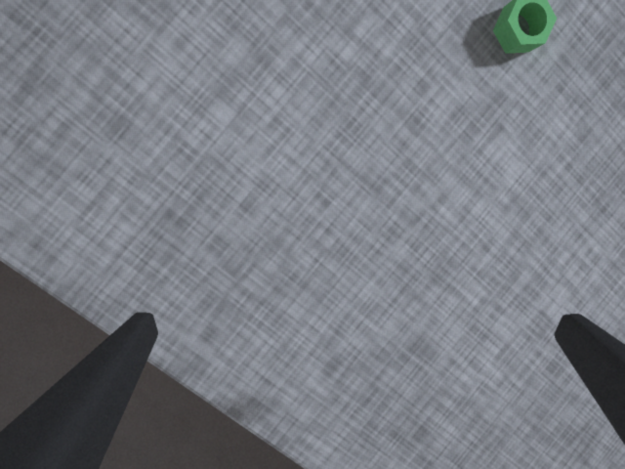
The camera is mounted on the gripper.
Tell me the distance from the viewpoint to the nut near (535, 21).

~134 mm.

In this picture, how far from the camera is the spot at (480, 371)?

~148 mm.

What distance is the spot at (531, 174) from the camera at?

~144 mm.

